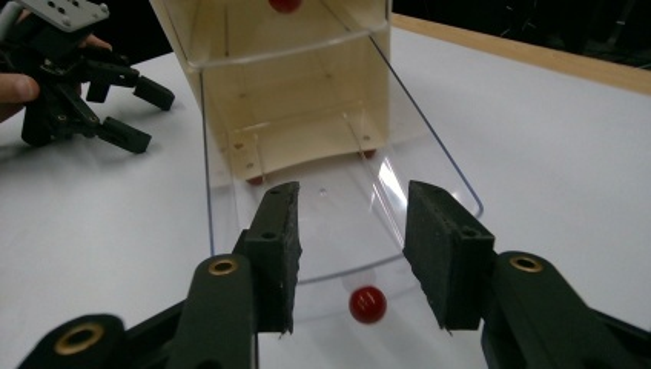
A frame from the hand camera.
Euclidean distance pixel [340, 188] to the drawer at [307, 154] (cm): 4
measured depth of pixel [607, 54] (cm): 164
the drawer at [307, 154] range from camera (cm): 26
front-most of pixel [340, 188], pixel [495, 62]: pixel [340, 188]
